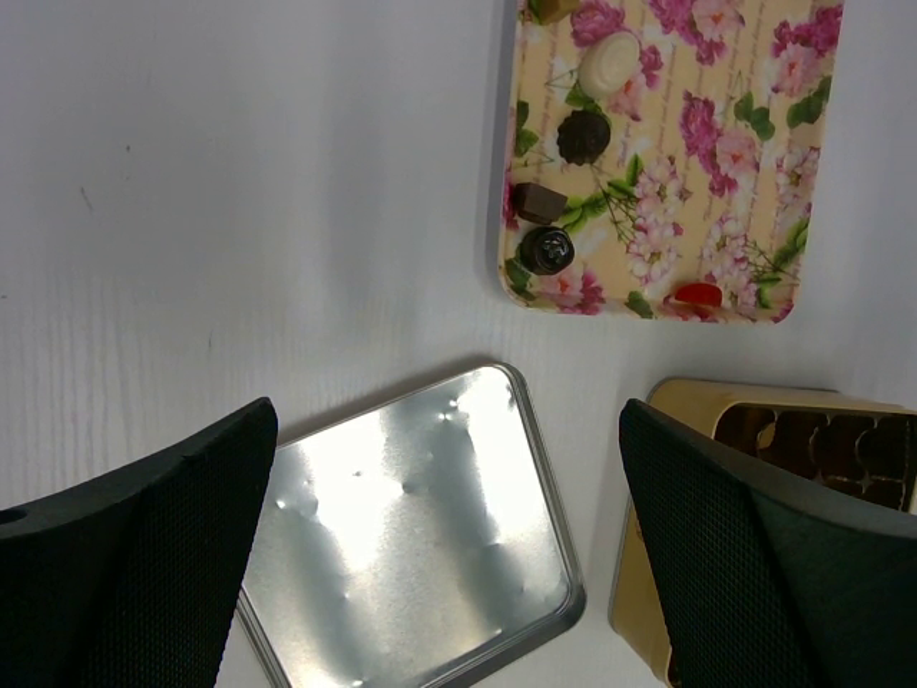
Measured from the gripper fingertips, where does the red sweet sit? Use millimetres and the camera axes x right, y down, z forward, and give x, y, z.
(154, -51, 197)
